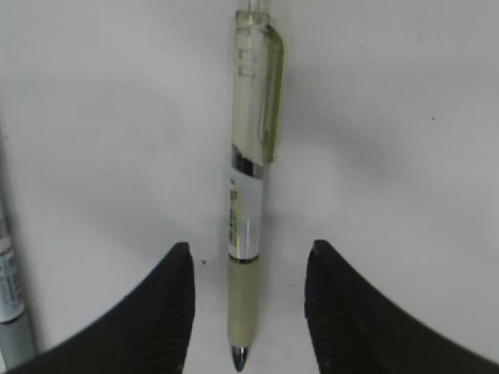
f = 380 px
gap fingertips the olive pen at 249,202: 2 cm
